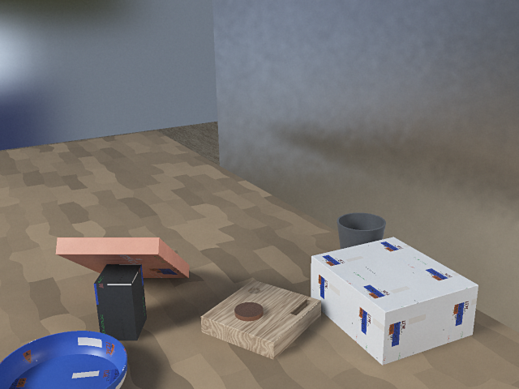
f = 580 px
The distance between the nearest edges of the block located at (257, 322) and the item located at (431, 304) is 6 millimeters.
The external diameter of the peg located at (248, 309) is 39 millimeters.
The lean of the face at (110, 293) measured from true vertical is 0°.
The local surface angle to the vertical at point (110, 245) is 35°.
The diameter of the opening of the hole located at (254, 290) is 18 millimeters.
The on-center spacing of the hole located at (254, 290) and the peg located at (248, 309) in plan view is 62 millimeters.
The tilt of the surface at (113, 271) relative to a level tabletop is 0°.
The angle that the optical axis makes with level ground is 19°.
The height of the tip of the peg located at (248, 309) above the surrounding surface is 6 millimeters.
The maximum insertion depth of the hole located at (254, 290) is 4 millimeters.
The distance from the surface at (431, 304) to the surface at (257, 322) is 220 millimeters.
